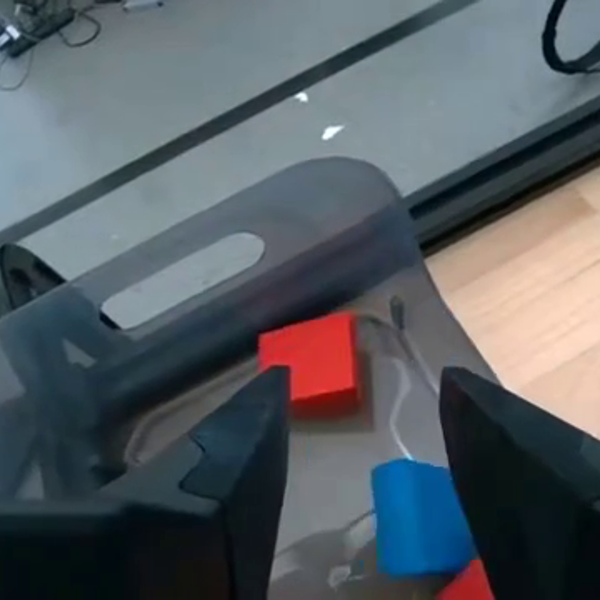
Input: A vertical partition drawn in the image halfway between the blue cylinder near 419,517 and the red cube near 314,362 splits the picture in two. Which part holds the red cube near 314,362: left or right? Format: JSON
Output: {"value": "left"}
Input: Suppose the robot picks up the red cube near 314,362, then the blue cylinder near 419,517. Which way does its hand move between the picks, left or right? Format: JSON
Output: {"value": "right"}
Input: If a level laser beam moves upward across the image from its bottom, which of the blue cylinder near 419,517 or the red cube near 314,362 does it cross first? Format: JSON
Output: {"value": "the blue cylinder"}
